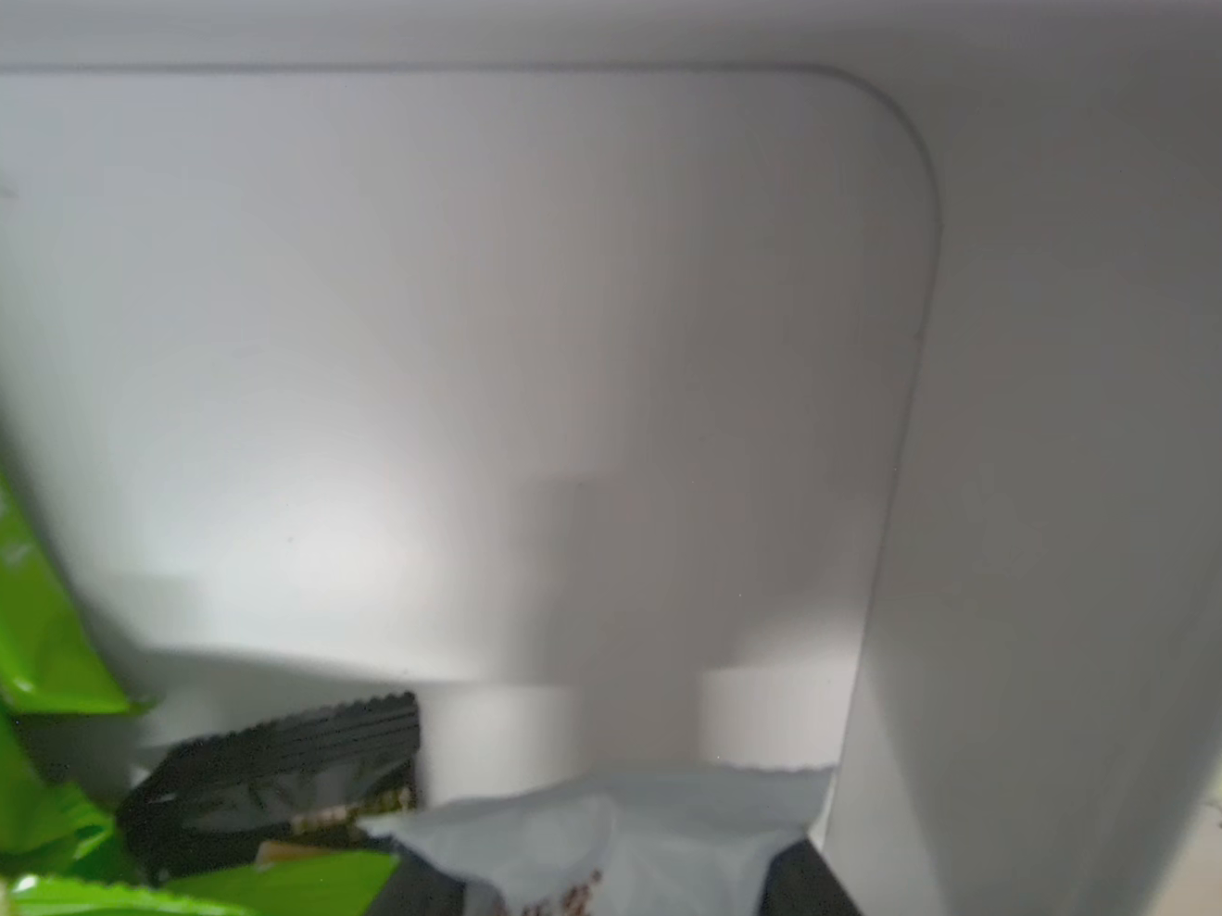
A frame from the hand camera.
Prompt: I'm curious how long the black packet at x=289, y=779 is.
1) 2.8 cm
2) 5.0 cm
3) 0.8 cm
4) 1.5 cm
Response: 2

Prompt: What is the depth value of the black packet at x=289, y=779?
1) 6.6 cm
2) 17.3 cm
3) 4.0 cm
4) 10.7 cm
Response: 4

